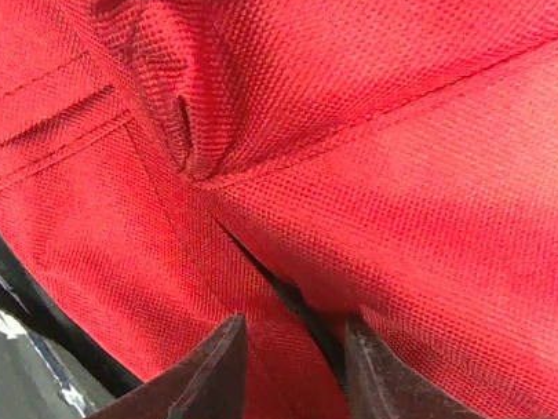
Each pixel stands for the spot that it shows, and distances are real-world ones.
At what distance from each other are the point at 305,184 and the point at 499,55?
0.141 ft

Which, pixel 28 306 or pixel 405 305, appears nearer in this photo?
pixel 405 305

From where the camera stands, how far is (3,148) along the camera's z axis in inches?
5.89

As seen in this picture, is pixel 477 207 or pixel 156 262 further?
pixel 156 262

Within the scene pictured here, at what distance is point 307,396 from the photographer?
0.152 m

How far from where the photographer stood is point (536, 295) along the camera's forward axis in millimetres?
108

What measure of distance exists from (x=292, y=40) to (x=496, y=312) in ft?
0.223

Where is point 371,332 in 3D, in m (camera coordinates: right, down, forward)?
(0.021, 0.028, 0.121)

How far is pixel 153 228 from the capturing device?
0.156 meters

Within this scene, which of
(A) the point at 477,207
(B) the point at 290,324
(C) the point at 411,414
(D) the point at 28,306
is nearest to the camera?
(C) the point at 411,414

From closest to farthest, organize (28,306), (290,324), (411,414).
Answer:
(411,414)
(290,324)
(28,306)

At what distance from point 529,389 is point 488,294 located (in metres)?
0.024

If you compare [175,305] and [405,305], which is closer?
[405,305]

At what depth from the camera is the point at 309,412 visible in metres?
0.153

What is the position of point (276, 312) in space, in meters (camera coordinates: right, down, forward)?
(-0.001, 0.029, 0.151)

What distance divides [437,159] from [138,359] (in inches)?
4.13

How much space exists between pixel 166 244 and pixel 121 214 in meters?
0.015

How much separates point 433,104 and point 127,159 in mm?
88

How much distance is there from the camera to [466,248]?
108mm

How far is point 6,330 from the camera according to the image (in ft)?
0.657

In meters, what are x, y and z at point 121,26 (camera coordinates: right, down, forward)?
(-0.024, -0.028, 0.088)

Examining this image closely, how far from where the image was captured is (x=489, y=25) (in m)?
0.091

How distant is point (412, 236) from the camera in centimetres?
10.9
